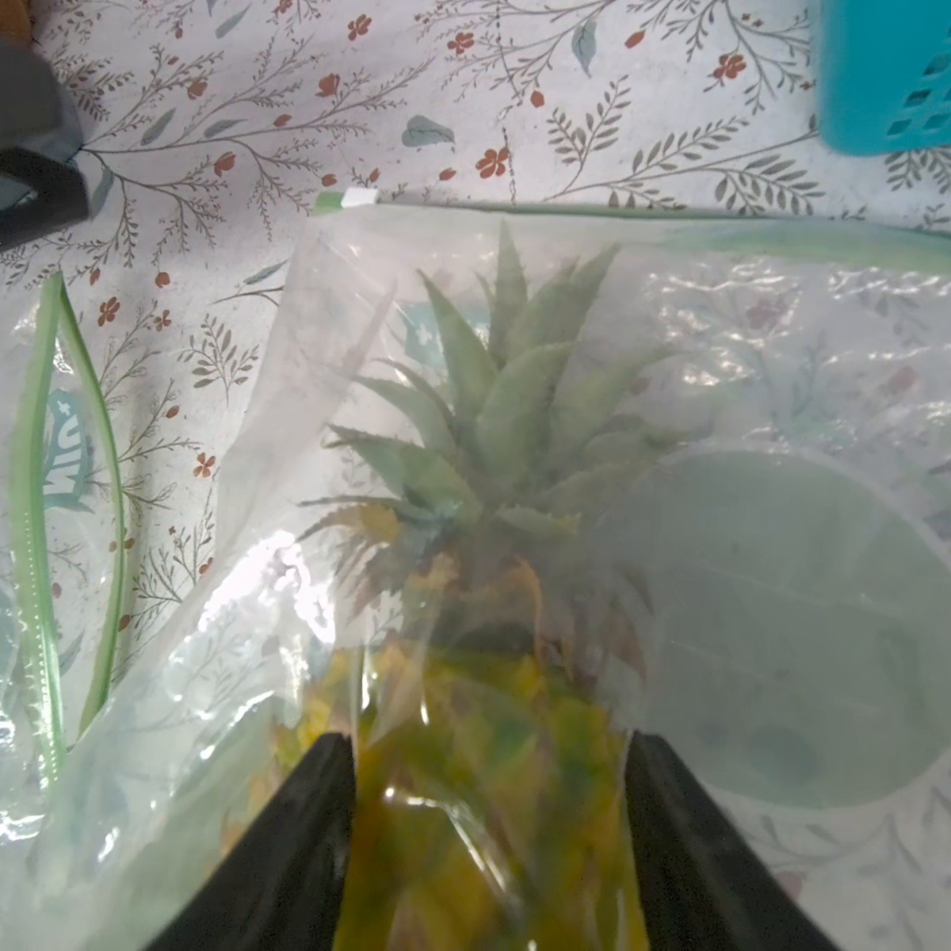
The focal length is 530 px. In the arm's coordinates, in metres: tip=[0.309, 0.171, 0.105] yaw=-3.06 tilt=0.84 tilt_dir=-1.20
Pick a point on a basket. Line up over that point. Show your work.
Basket: pixel (933, 70)
Where the gripper would land: (579, 720)
Gap right in the image ≈ 0.123 m
Gap up in the image ≈ 0.176 m
Image right, in the arm's axes = (cos(yaw), sin(yaw)) = (cos(-3.06), sin(-3.06)) = (-0.997, -0.082)
Image up, in the arm's axes = (-sin(yaw), cos(yaw)) = (0.082, -0.997)
Move = gap right · image right + gap up · image up = 0.123 · (-0.997, -0.082) + 0.176 · (0.082, -0.997) = (-0.108, -0.186) m
Target = tip + move = (0.309, 0.171) + (-0.108, -0.186) = (0.201, -0.015) m
Distance to move = √((-0.108)² + (-0.186)²) = 0.215 m
Lined up to begin with (within 0.02 m)? 0.215 ≥ 0.02, so no
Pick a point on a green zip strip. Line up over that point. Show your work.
Green zip strip: pixel (843, 242)
Where the gripper would land: (579, 720)
Gap right in the image ≈ 0.105 m
Gap up in the image ≈ 0.153 m
Image right, in the arm's axes = (cos(yaw), sin(yaw)) = (cos(-3.06), sin(-3.06)) = (-0.997, -0.082)
Image up, in the arm's axes = (-sin(yaw), cos(yaw)) = (0.082, -0.997)
Move = gap right · image right + gap up · image up = 0.105 · (-0.997, -0.082) + 0.153 · (0.082, -0.997) = (-0.092, -0.161) m
Target = tip + move = (0.309, 0.171) + (-0.092, -0.161) = (0.217, 0.010) m
Distance to move = √((-0.092)² + (-0.161)²) = 0.185 m
Lined up to begin with (within 0.02 m)? 0.185 ≥ 0.02, so no
